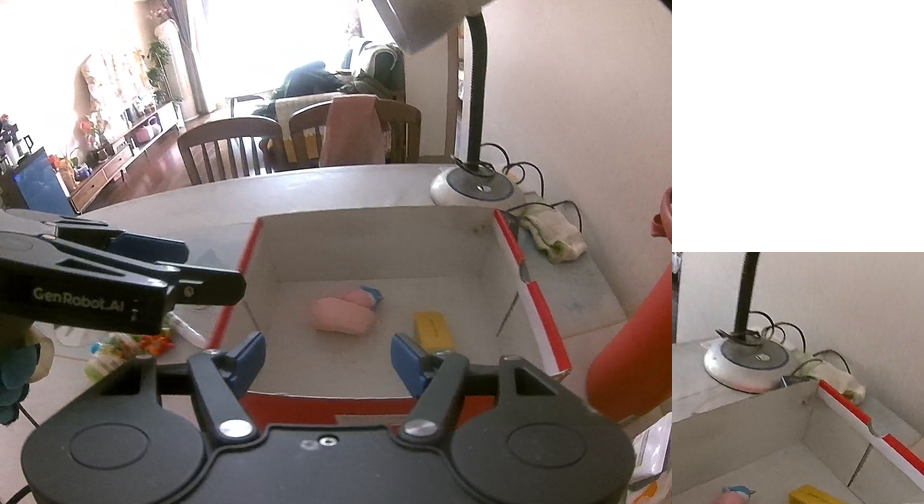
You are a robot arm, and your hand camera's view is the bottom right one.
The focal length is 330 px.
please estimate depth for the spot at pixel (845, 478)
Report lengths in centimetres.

41.9 cm

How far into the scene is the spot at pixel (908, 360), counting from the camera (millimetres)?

631 mm

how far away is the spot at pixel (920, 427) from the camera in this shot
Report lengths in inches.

25.1 in

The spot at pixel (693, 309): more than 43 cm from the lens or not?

Yes

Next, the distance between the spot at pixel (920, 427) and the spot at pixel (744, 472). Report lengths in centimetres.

39.8 cm

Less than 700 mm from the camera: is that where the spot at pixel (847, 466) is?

Yes

